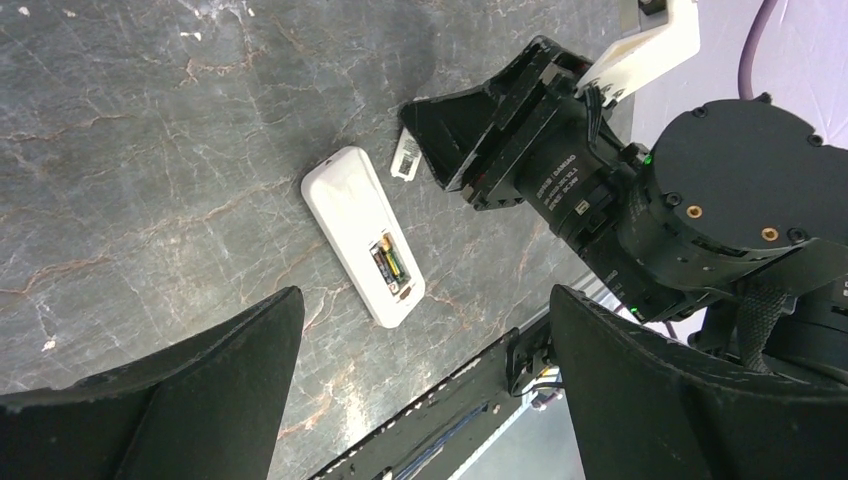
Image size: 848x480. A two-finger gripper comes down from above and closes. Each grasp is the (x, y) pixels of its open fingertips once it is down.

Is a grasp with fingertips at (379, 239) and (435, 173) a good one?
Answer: No

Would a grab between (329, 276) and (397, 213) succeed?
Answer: Yes

